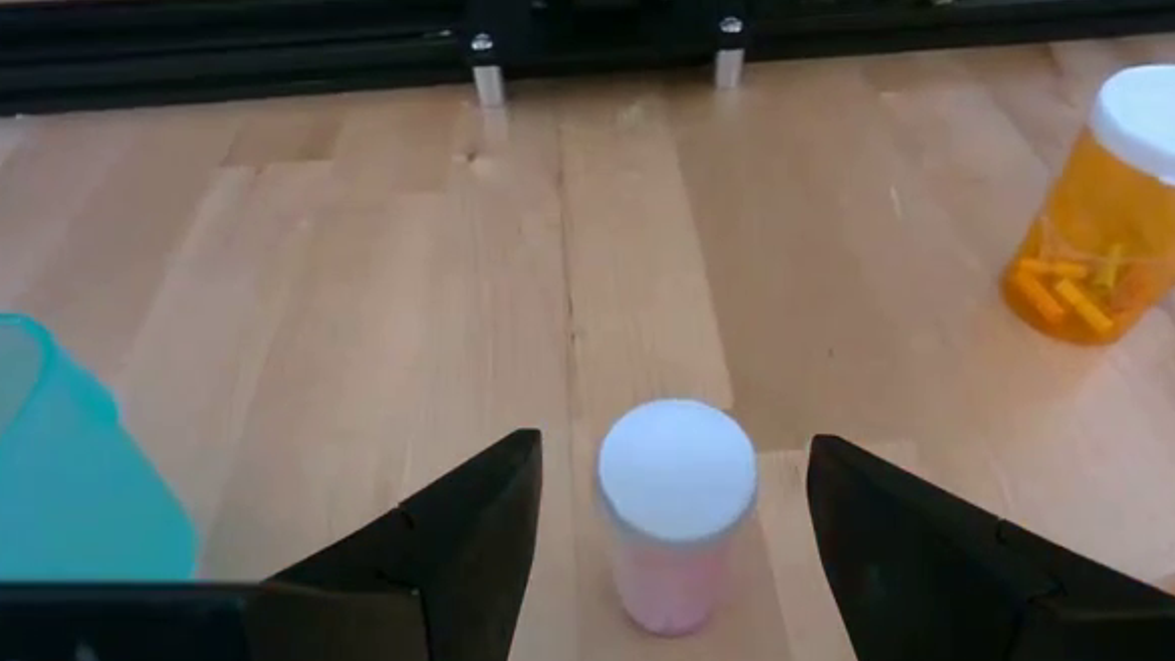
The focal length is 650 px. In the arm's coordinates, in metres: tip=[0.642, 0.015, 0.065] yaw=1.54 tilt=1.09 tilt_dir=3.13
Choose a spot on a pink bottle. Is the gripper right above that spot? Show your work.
Pink bottle: pixel (677, 455)
Where the gripper would land: (679, 470)
Offset right in the picture ≈ 0.000 m
Offset up in the picture ≈ 0.003 m
Picture right, in the arm's axes = (cos(yaw), sin(yaw)) = (cos(1.54), sin(1.54)) = (0.031, 1.000)
Picture up, in the arm's axes = (-sin(yaw), cos(yaw)) = (-1.000, 0.031)
Move = offset right × picture right + offset up × picture up = 0.000 × (0.031, 1.000) + 0.003 × (-1.000, 0.031) = (-0.003, 0.000) m
New position = tip + move = (0.642, 0.015) + (-0.003, 0.000) = (0.639, 0.015) m
Distance to move = √((-0.003)² + 0.000²) = 0.003 m
Lined up (within 0.02 m)? 0.003 < 0.02, so yes
